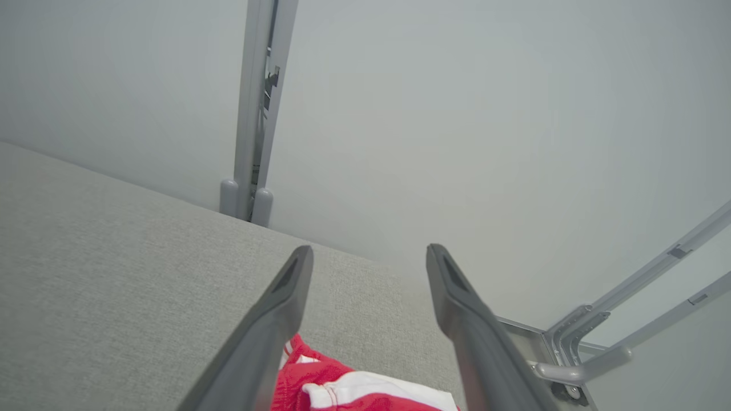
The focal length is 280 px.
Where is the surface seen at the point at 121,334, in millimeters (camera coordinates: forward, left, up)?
(238, 212, -93)

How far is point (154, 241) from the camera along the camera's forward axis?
1.083ft

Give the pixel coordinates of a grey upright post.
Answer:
[254, 115]

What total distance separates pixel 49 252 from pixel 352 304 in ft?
1.065

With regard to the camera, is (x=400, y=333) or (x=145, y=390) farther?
(x=400, y=333)

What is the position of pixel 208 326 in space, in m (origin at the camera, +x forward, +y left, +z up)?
(0.274, 0.154, -0.097)

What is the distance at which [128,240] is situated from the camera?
1.040 ft

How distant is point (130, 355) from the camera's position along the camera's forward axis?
9.00 inches

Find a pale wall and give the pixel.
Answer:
(486, 115)

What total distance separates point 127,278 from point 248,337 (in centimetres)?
30.3

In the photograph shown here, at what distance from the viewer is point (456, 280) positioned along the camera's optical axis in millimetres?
88

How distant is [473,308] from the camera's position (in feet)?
0.248

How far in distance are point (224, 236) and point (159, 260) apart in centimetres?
8.2

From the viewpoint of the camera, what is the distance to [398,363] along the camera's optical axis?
1.081 feet

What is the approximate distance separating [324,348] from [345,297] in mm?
84

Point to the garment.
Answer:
(354,389)

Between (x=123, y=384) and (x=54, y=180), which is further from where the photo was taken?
(x=54, y=180)

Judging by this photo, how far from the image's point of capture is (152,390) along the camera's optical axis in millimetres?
217

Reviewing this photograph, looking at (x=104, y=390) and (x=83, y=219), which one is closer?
(x=104, y=390)

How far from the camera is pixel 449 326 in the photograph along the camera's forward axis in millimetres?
81

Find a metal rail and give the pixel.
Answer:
(628, 285)
